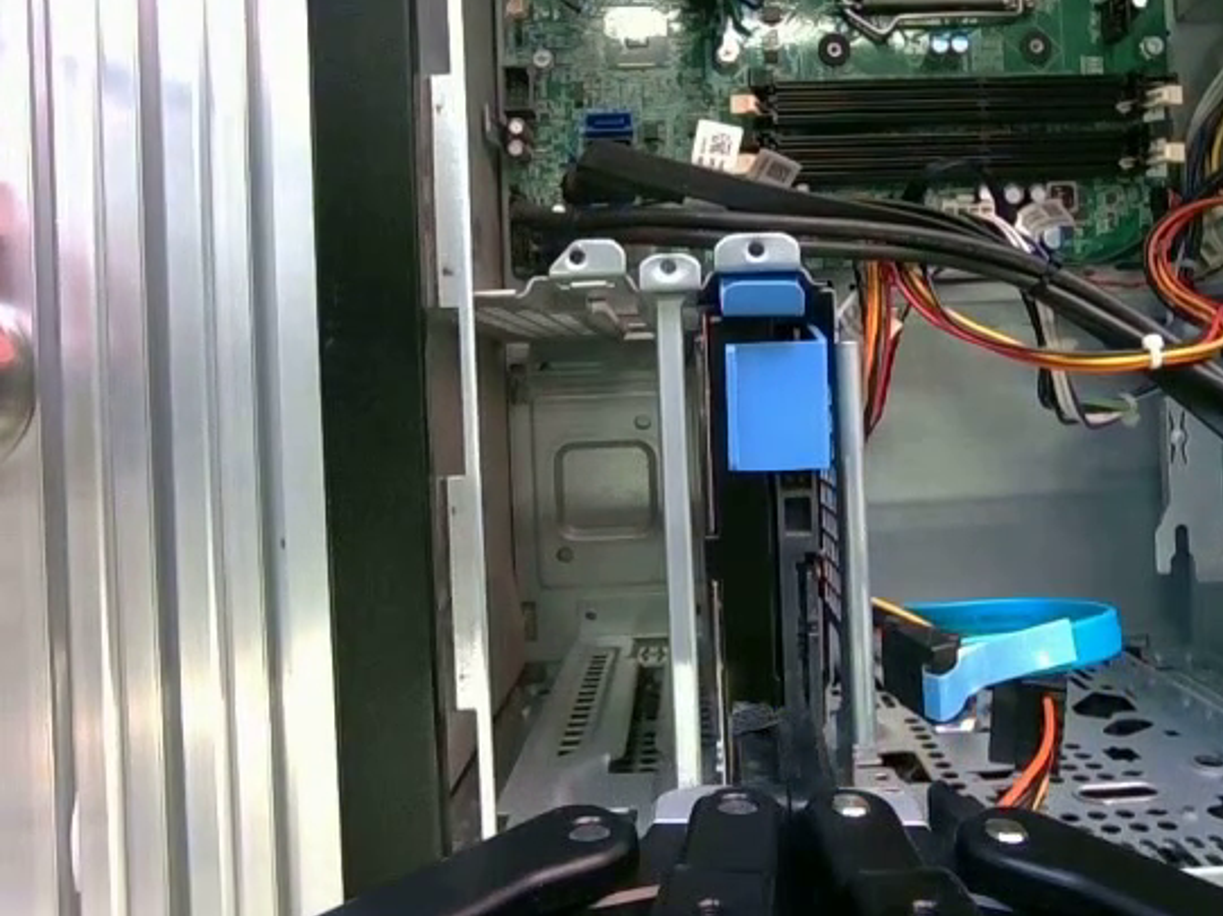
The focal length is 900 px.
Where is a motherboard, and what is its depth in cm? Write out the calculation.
Pixel: (817, 12)
Edges: (502, 49), (1167, 49)
Size in pixels = 1167 − 502 = 665 px
Actual size ≈ 24.2 cm
Depth = focal length × actual size ÷ size in pixels = 900 × 24.2 ÷ 665 = 32.8 cm
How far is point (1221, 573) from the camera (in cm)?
28.4
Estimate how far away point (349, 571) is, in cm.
16.0
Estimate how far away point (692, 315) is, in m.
0.187
